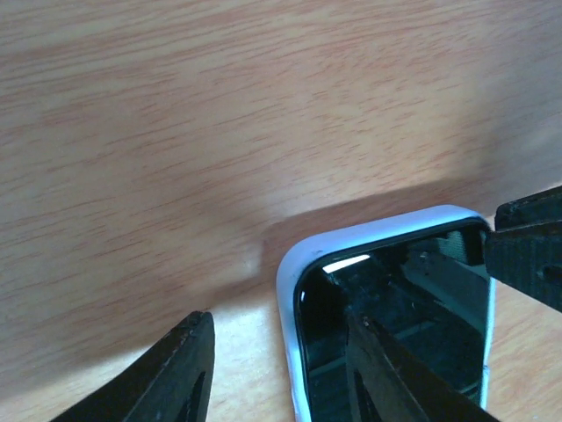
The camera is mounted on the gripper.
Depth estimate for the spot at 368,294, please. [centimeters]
approx. 10.4 cm

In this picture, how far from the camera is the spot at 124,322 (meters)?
approx. 0.094 m

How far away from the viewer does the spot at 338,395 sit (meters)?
approx. 0.109 m

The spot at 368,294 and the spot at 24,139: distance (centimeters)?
approx. 9.9 cm

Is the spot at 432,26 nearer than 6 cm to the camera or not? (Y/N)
N

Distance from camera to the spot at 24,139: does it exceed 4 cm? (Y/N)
Y

